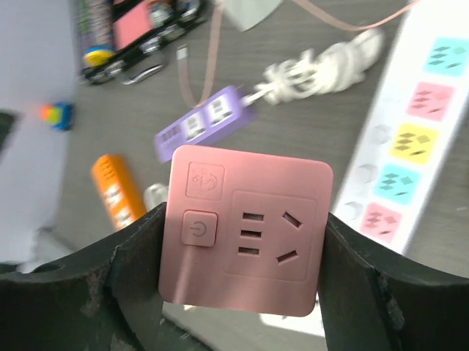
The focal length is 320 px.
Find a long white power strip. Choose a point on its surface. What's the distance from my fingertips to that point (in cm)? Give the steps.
Where the fingertips would meet: at (242, 212), depth ≈ 14.9 cm
Long white power strip: at (451, 29), depth ≈ 28.5 cm
Ahead = object depth − fingertip depth = 28.5 − 14.9 = 13.6 cm
Right of the fingertips ≈ 18.7 cm
Down from the fingertips ≈ -15.1 cm
Distance = √(ahead² + right² + down²) = √(13.6² + 18.7² + (-15.1)²) = 27.6 cm
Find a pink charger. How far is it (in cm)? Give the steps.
Location: (248, 199)
Edges: (165, 221), (322, 240)
Size in pixels = √((322 − 165)² + (240 − 221)²) = 158 px
Real size ≈ 5.6 cm
Distance from the camera = focal length × real size ÷ size in pixels = 320 × 5.6 ÷ 158 = 11.3 cm
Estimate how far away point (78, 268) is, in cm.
7.3
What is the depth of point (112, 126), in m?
0.603
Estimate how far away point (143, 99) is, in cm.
55.5
